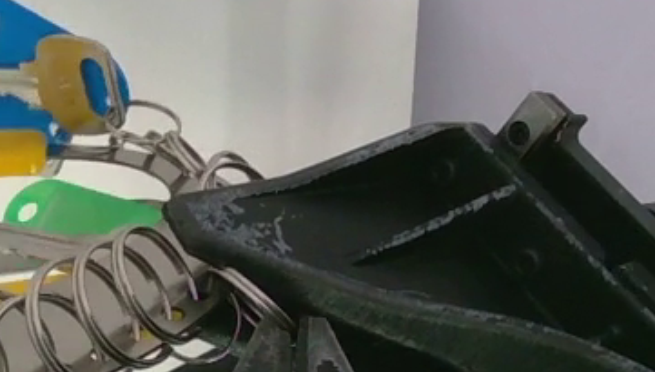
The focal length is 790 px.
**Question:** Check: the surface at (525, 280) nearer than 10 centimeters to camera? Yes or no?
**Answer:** No.

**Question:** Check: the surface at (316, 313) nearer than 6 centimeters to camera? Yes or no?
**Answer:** No.

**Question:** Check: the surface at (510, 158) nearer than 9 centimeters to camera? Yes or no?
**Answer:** No.

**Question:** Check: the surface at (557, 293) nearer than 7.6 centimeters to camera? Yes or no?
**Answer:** No.

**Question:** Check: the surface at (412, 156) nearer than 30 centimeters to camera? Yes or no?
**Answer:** Yes.

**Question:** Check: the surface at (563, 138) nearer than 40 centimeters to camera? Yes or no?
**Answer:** Yes.

